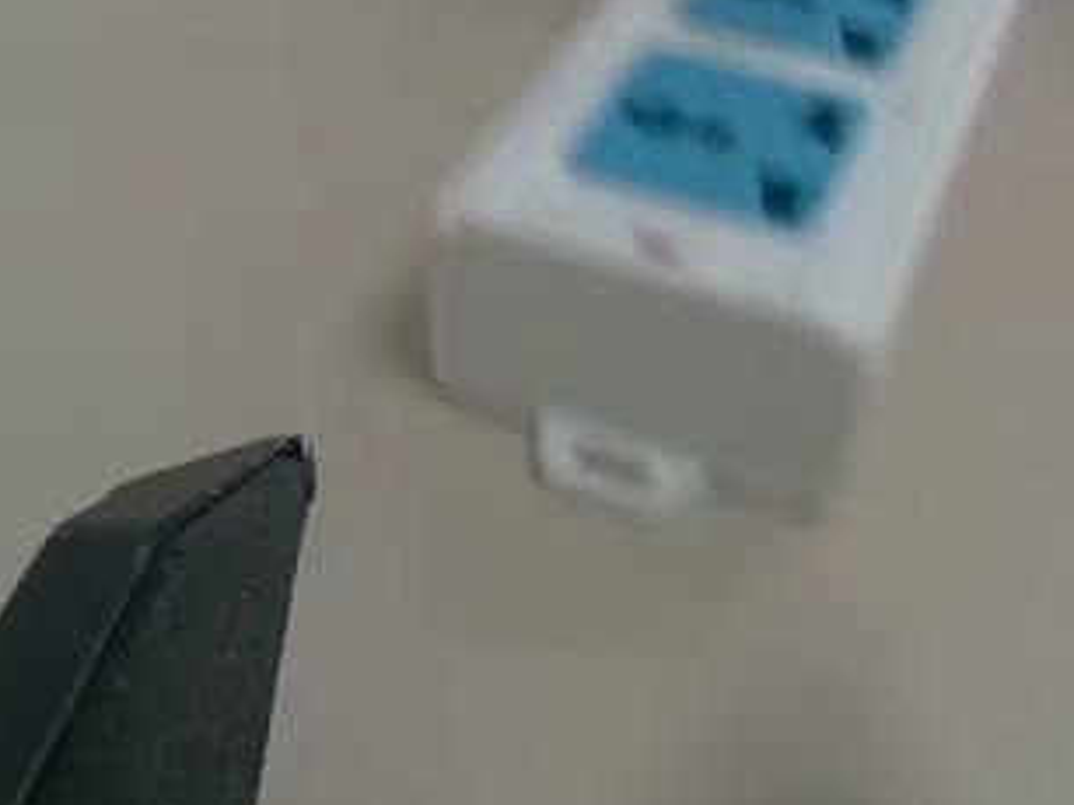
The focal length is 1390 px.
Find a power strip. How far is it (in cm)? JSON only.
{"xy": [676, 257], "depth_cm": 17.2}
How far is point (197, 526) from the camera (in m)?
0.079
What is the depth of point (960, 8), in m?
0.222
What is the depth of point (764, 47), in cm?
20.8
